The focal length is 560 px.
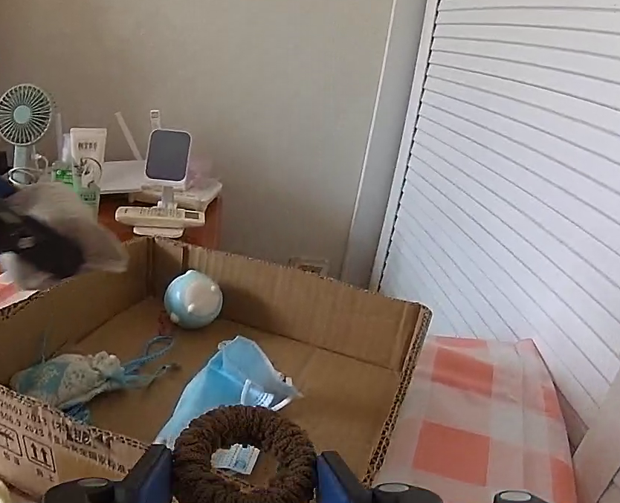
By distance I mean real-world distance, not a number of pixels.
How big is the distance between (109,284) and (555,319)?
42.6 centimetres

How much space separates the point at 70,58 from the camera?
3.034 ft

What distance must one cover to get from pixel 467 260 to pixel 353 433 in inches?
17.49

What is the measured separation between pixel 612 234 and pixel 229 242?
2.615 feet

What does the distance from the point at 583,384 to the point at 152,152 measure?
2.145ft

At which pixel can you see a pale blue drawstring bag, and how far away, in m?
(68,381), 0.317 m

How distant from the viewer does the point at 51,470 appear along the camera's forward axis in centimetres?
24.9

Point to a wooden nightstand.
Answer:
(203, 235)

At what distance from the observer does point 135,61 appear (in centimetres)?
95.0

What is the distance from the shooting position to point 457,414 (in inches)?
16.19

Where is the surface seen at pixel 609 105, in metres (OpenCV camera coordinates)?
(0.286, -0.147, 0.463)

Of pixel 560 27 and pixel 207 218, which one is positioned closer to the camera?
pixel 560 27

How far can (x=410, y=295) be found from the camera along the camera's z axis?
37.07 inches

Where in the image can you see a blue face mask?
(227, 392)

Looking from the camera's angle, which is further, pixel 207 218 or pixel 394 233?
pixel 394 233

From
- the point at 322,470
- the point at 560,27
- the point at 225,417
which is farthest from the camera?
the point at 560,27

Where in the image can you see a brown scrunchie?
[242, 470]

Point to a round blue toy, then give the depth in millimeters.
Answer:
[194, 303], 424 millimeters

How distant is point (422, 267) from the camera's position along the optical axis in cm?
90.3

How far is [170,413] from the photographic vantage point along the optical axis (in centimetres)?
34.2

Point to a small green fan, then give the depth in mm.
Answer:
(24,117), 781 mm

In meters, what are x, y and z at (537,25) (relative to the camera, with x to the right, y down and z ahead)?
(0.276, -0.278, 0.592)

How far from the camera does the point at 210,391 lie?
1.091ft
